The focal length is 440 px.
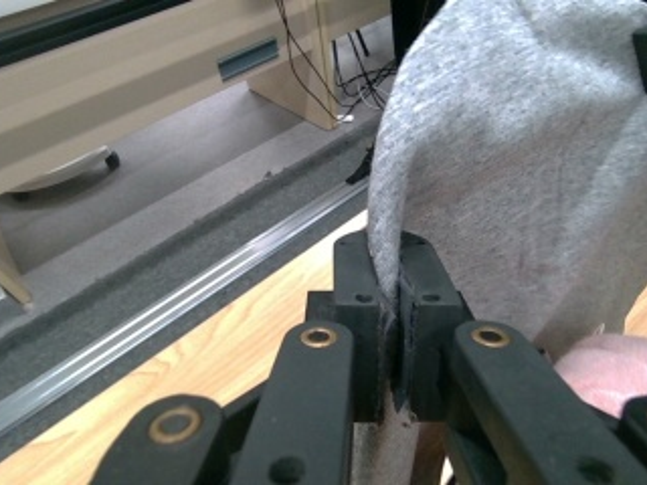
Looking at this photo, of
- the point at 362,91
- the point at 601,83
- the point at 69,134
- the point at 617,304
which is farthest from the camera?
the point at 362,91

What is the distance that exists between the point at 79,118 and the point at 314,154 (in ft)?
2.45

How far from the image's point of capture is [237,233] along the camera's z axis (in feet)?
4.42

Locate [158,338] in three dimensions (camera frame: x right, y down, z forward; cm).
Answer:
(-41.8, 24.4, 112.4)

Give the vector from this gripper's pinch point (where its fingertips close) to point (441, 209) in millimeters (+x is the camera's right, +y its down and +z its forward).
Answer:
(19, -16, 2)

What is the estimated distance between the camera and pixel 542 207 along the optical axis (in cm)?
13.3

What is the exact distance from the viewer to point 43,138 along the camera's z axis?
3.584 ft

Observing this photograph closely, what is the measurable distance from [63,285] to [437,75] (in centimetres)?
143.4

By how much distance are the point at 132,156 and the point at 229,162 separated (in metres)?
0.41

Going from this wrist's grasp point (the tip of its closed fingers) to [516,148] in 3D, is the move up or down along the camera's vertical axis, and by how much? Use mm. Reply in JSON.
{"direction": "up", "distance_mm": 31}

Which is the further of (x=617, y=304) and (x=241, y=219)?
(x=241, y=219)

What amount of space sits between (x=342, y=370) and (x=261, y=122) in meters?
1.81

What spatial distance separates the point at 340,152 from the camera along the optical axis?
1.57m

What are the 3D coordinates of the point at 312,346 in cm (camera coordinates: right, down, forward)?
(-0.2, 1.6, 6.9)

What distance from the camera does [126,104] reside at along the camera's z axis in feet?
3.86

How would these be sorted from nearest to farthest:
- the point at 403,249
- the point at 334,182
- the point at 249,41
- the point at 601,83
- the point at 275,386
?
the point at 275,386 < the point at 403,249 < the point at 601,83 < the point at 249,41 < the point at 334,182

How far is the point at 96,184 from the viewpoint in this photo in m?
1.61

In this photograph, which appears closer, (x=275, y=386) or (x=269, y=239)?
(x=275, y=386)

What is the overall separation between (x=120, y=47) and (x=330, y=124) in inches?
30.86

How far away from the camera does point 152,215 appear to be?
1453 mm

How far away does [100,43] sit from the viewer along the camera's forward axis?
106.9 cm

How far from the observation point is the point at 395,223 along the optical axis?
3.56 inches

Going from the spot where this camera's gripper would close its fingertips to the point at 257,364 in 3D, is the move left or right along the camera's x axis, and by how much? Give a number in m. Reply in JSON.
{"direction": "left", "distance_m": 0.066}

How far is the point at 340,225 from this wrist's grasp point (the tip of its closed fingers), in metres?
1.21

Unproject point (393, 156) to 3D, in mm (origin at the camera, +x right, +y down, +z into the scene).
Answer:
(14, -17, 87)

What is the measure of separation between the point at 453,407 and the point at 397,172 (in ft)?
0.15

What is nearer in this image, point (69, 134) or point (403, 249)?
point (403, 249)
